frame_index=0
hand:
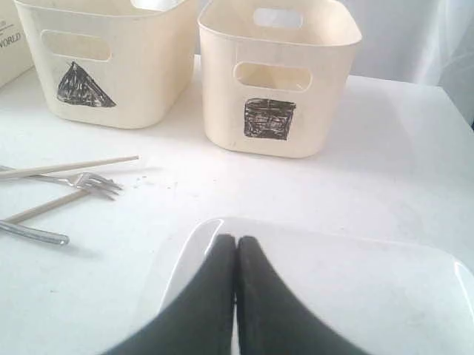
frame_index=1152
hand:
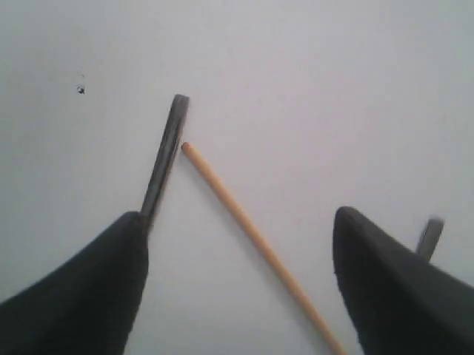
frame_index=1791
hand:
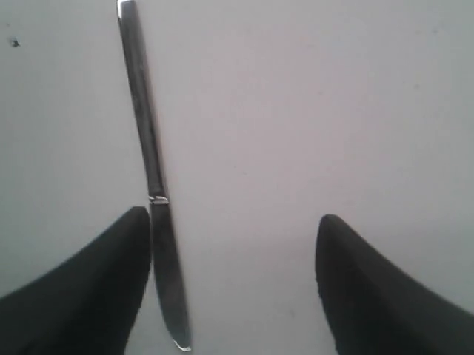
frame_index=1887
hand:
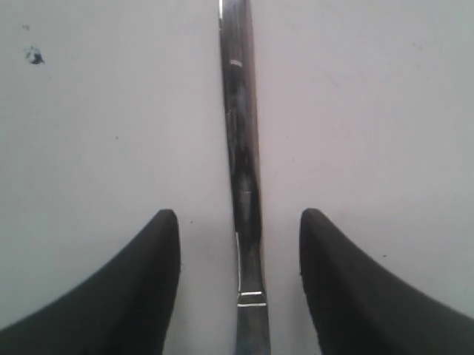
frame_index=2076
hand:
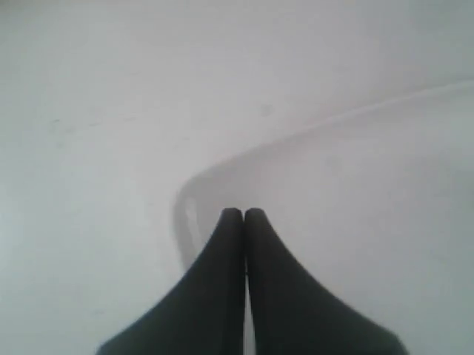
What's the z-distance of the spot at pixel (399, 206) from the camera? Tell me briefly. Maybe 234 mm.
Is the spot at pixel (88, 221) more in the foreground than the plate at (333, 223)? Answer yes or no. No
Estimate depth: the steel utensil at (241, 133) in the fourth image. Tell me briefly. 137 mm or so.
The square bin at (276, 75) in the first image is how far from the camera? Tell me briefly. 618 mm from the camera.
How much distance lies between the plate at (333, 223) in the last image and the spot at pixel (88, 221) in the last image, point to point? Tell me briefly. Close to 183 mm.
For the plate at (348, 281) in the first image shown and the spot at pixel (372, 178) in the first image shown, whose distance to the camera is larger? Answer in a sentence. I think the spot at pixel (372, 178) in the first image shown.
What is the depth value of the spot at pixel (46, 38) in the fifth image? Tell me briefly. It's 304 mm away.
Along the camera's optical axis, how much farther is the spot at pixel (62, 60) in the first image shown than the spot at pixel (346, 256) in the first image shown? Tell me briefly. The gap is 97 mm.
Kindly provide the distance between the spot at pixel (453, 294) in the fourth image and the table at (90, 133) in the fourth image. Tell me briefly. Straight line: 161 mm.
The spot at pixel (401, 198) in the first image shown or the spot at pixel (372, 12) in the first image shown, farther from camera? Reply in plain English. Farther: the spot at pixel (372, 12) in the first image shown
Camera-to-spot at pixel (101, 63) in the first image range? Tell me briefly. About 429 mm from the camera.
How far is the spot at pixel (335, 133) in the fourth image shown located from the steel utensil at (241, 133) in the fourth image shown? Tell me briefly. Roughly 38 mm in a straight line.
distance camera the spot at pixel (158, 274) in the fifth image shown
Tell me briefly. The depth is 268 mm.
